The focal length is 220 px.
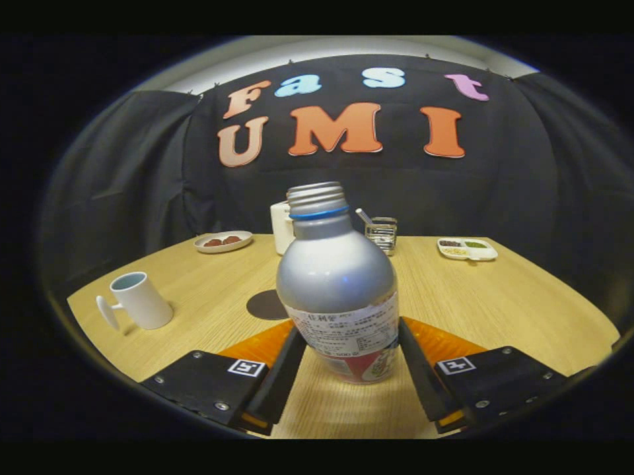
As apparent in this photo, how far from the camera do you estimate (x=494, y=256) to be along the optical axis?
426 millimetres

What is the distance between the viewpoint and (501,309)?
0.24 metres

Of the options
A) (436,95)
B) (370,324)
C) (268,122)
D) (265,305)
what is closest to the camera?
(370,324)

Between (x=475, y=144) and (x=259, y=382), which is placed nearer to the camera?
(x=259, y=382)

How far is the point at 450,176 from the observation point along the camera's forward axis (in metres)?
0.67

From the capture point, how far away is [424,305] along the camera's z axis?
0.31m

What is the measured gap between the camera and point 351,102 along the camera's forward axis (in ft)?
2.21

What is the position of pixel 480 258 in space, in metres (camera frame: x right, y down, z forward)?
(0.408, 0.059, 0.428)

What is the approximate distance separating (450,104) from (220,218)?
1169 millimetres

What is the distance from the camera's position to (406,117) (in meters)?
0.64

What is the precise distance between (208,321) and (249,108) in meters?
0.97

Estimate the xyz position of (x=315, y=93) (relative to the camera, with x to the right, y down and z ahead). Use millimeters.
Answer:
(-34, -675, 692)

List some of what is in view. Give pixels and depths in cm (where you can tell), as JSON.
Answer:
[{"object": "white divided tray", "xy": [467, 248], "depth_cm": 48.9}, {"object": "wooden table", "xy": [511, 303], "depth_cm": 24.9}, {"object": "silver bottle", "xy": [337, 277], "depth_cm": 9.1}, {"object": "white cup", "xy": [140, 300]}, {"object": "metal holder", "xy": [382, 232], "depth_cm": 53.4}, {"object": "white container", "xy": [281, 227], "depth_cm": 52.6}]

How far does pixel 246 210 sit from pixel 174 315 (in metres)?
0.71

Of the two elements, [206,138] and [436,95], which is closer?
[436,95]

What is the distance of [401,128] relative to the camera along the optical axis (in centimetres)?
66.2

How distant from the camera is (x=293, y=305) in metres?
0.10

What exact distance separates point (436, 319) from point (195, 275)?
514 mm
